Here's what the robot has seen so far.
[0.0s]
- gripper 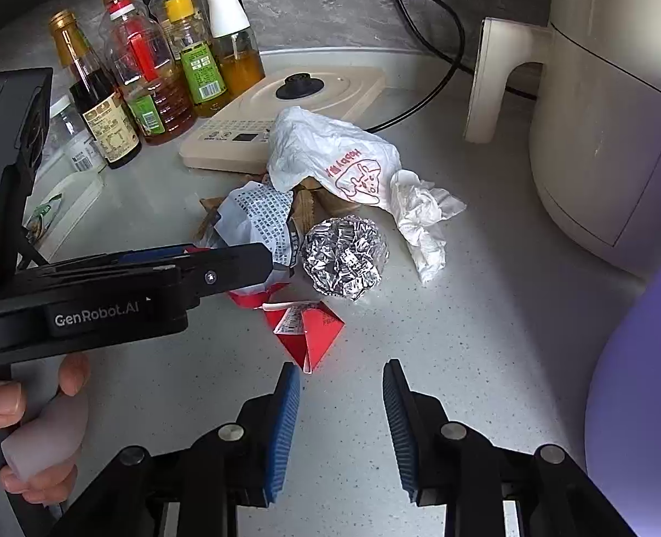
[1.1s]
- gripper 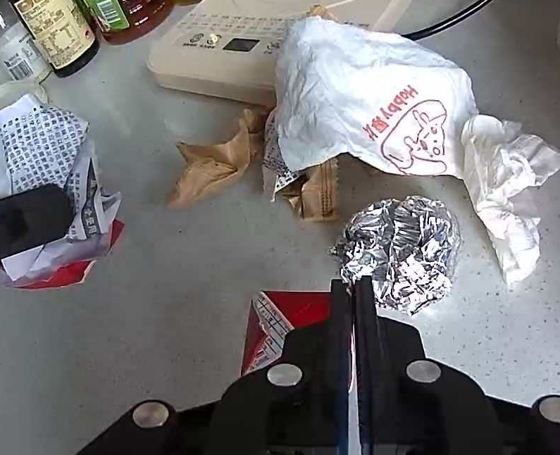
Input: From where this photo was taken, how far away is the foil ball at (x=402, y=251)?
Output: around 15.0cm
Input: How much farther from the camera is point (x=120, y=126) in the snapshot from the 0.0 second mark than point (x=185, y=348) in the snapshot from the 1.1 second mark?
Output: 15.8cm
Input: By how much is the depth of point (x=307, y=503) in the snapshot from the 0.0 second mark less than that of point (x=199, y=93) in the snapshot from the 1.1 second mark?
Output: 14.1cm
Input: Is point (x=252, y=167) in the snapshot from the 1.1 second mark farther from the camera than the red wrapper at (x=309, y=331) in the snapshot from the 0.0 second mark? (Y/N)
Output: Y
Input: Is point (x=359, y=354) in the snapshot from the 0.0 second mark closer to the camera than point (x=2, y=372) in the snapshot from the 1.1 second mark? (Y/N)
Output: Y
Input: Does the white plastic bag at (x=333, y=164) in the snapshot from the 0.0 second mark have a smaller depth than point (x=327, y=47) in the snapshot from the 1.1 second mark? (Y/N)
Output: N
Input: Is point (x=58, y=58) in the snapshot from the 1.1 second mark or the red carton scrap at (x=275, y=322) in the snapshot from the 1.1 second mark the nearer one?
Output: the red carton scrap at (x=275, y=322) in the snapshot from the 1.1 second mark
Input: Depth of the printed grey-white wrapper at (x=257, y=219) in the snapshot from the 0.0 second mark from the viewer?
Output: around 17.8cm
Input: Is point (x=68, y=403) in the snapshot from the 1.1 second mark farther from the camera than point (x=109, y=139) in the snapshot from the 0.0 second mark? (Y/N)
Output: N
